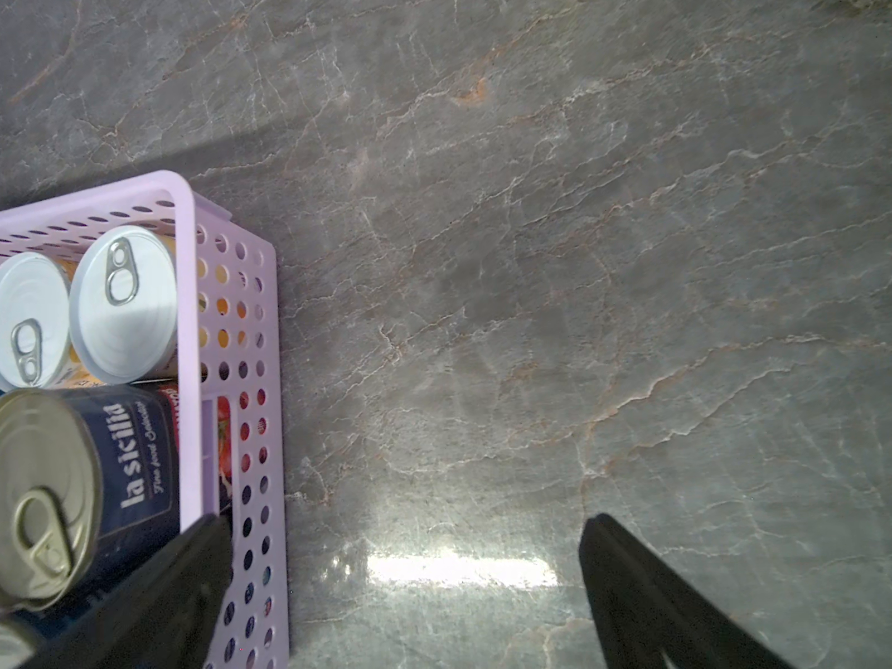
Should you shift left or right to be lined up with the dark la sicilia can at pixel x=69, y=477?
left
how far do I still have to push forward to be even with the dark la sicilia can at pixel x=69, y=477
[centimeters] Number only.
3.3
